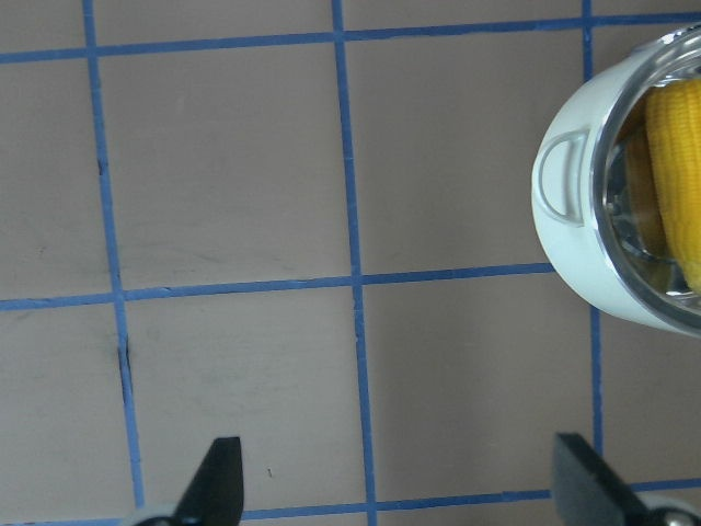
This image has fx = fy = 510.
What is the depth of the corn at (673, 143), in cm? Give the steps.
Physical size ≈ 14.8 cm
Edges: (673, 82), (673, 256)
Apparent size = 256 - 82 = 174 px
Depth = focal length × physical size / apparent size = 510 × 14.8 / 174 = 43.4 cm
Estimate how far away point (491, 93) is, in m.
0.498
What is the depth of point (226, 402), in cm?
51.7
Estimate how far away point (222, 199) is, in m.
0.502
